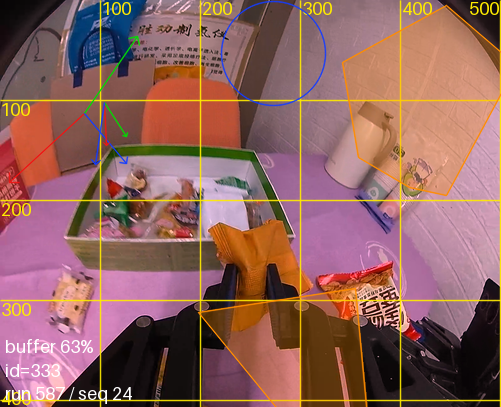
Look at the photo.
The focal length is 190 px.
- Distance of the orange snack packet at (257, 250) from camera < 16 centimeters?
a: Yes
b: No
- a: Yes
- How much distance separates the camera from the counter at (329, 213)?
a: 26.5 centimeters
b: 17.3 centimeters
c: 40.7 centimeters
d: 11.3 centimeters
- c: 40.7 centimeters
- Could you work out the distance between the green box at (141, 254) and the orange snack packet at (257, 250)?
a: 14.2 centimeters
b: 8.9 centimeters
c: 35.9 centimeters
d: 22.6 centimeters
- a: 14.2 centimeters
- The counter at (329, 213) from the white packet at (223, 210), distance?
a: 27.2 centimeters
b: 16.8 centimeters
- a: 27.2 centimeters
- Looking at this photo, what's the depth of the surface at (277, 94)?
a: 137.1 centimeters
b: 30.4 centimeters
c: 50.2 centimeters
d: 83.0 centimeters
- d: 83.0 centimeters
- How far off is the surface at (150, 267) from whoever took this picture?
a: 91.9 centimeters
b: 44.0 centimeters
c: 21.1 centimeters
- c: 21.1 centimeters
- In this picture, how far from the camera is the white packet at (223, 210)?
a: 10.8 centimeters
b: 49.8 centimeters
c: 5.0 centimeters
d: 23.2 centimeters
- d: 23.2 centimeters
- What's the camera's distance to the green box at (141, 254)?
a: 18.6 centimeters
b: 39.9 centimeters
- a: 18.6 centimeters
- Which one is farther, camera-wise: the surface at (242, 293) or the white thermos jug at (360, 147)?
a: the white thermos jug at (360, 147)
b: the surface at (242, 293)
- a: the white thermos jug at (360, 147)
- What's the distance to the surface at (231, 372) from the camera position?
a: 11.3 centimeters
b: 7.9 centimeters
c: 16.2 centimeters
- c: 16.2 centimeters
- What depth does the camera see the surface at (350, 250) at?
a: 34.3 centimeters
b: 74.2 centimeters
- a: 34.3 centimeters
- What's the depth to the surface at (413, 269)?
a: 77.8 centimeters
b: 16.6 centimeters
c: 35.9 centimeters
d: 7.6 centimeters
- c: 35.9 centimeters
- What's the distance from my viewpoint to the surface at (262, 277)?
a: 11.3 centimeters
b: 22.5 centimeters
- a: 11.3 centimeters
